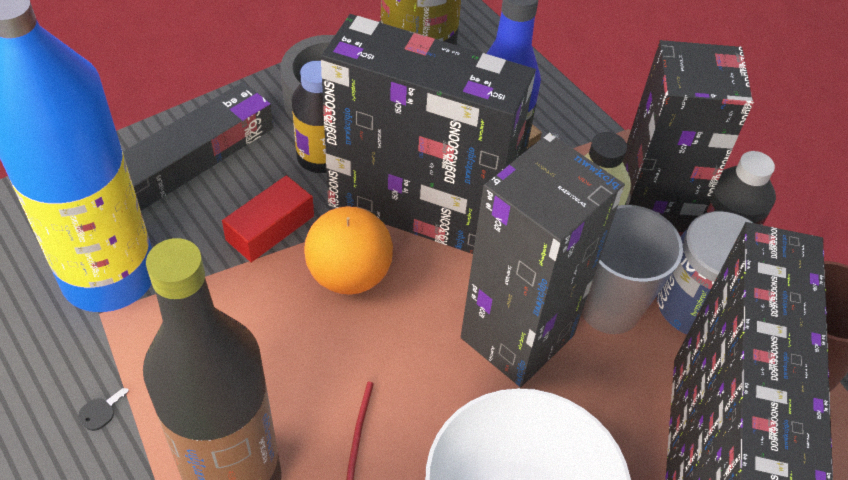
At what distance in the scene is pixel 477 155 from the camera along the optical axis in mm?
803

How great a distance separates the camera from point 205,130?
0.94m

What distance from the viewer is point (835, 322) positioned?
2.793 feet

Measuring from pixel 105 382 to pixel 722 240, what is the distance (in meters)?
0.54

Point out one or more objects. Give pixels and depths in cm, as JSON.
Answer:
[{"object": "box", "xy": [536, 255], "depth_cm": 68.7}]

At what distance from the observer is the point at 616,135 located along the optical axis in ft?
2.65

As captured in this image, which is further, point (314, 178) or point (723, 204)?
point (314, 178)

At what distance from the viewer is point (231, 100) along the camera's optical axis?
0.97 metres

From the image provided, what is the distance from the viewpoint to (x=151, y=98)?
201.4 centimetres

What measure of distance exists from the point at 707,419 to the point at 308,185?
0.46 meters

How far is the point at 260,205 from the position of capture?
89.3 cm

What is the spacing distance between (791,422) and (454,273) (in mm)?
375

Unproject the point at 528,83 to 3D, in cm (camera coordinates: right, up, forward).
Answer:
(8.6, 12.8, 77.4)

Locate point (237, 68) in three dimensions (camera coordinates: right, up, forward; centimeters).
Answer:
(-41.2, 37.9, 208.2)

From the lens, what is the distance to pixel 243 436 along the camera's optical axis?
63.8cm

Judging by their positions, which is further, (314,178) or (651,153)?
(314,178)

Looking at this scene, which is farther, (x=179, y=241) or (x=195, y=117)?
(x=195, y=117)

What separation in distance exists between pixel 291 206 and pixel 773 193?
0.45m
